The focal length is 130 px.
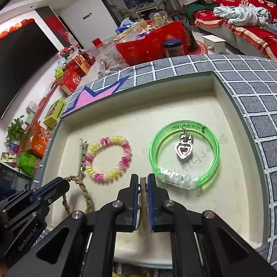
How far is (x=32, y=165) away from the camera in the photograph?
103.0 centimetres

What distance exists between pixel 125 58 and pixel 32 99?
1.889m

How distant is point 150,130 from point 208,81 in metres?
0.111

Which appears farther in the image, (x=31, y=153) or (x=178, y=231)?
(x=31, y=153)

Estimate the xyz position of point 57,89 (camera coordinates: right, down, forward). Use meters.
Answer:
(-1.303, -0.792, 1.704)

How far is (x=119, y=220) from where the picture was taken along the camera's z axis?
0.206ft

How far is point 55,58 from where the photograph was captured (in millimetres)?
1955

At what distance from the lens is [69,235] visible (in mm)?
44

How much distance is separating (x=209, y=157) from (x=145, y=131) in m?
0.088

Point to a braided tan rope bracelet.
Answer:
(86, 195)

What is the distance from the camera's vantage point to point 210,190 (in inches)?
4.24

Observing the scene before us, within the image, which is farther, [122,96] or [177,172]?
[122,96]

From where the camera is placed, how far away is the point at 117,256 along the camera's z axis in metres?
0.102

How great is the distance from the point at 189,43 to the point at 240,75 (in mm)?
596

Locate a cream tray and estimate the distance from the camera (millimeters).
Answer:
(123, 119), 203 millimeters

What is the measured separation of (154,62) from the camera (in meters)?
0.268

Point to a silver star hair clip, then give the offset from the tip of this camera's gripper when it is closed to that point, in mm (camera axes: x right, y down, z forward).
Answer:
[82, 155], offset (-92, -18, 64)

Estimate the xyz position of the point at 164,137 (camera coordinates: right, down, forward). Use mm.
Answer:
(30, -2, 150)

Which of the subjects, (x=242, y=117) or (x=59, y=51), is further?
(x=59, y=51)

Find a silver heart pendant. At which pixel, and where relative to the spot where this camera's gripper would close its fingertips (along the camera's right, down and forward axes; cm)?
(183, 147), offset (4.4, -3.4, 0.9)

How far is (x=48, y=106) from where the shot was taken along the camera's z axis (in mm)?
1541
